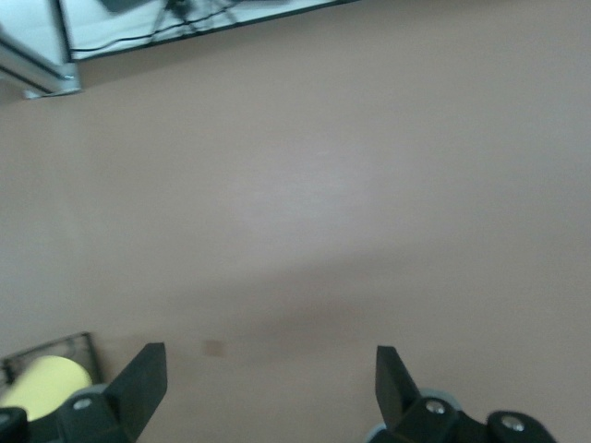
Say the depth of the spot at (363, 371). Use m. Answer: 0.520 m
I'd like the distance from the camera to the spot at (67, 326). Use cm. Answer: 53.0 cm
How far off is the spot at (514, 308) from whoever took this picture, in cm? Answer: 51.4 cm
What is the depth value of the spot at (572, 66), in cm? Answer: 51.3 cm
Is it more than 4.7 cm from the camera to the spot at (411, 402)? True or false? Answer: True
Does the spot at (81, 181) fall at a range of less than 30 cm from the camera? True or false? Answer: False
